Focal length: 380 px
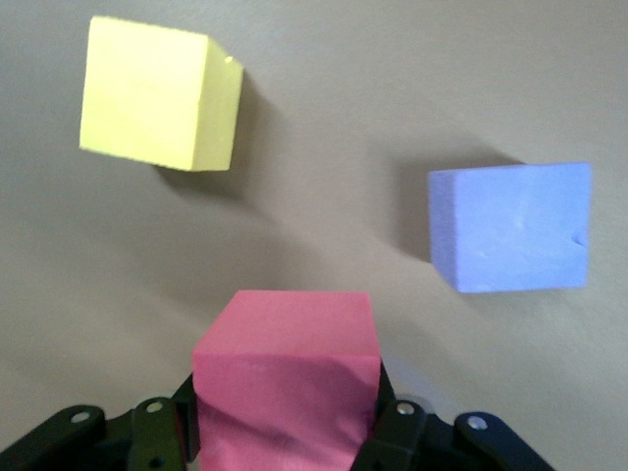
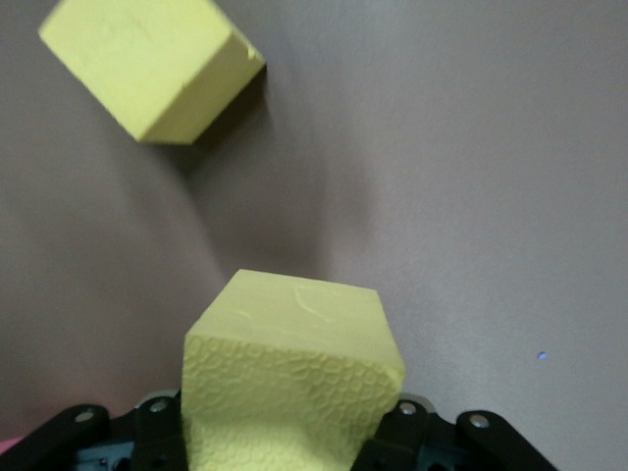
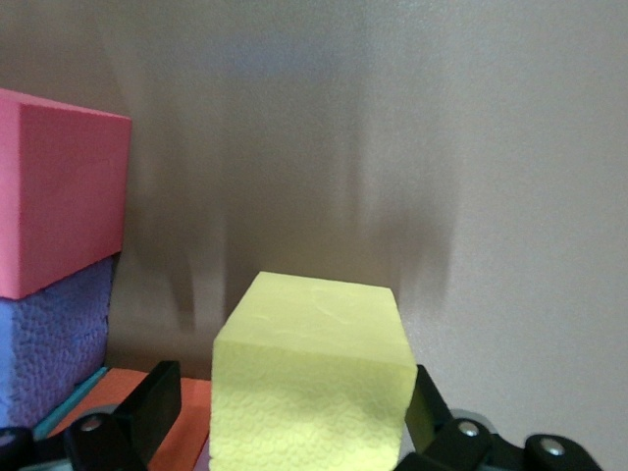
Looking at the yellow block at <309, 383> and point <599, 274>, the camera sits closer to the yellow block at <309, 383>.
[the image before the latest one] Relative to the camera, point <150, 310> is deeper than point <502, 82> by 4.8 centimetres.
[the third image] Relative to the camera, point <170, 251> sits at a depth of 17.1 centimetres.
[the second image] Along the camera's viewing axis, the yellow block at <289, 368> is 10.1 centimetres out.
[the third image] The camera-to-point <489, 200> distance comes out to 15.9 centimetres.
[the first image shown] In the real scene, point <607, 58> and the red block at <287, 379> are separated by 24.4 centimetres, point to point.
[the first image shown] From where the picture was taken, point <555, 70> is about 21.5 centimetres away.
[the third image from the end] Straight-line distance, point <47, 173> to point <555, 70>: 32.5 centimetres.
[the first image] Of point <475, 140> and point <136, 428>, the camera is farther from point <475, 140>.
